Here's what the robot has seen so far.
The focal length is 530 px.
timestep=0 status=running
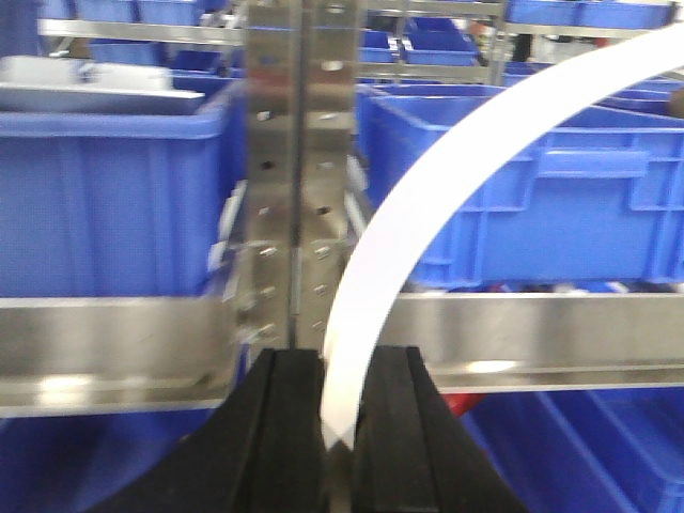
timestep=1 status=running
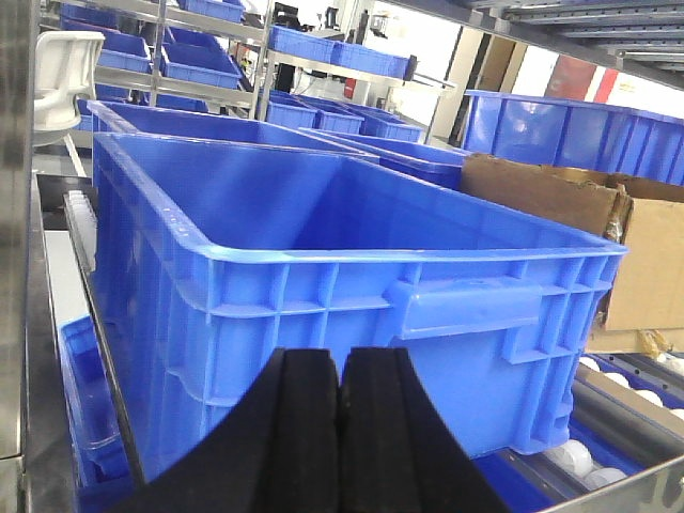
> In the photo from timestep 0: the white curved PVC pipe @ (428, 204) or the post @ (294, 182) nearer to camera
the white curved PVC pipe
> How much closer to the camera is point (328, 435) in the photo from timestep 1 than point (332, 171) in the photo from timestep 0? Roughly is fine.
42 centimetres
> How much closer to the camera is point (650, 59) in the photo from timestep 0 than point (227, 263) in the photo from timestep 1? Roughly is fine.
13 centimetres
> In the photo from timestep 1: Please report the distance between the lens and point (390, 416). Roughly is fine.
9 centimetres
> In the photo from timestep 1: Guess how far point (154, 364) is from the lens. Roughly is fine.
31 centimetres
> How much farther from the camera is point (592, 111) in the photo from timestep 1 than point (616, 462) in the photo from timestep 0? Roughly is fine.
16 centimetres
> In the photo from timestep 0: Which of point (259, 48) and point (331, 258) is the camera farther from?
point (331, 258)
